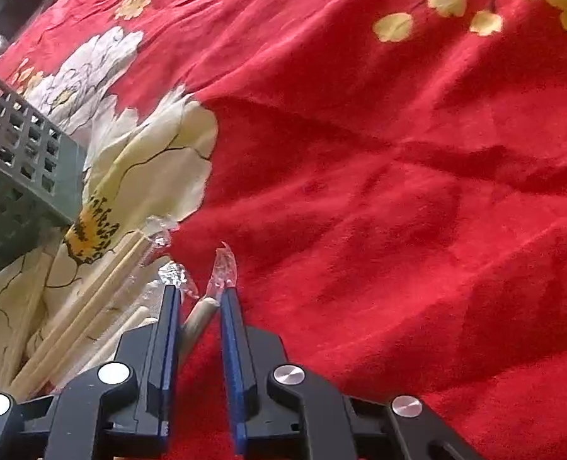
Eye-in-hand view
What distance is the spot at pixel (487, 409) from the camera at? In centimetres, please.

around 8.1 centimetres

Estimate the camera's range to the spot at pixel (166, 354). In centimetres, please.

around 8.7 centimetres

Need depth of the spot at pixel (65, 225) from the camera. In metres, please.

around 0.170 metres

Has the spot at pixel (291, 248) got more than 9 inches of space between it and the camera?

no

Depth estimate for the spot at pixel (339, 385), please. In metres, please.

around 0.100 metres

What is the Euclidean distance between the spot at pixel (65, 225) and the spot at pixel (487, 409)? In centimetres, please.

around 19.0 centimetres

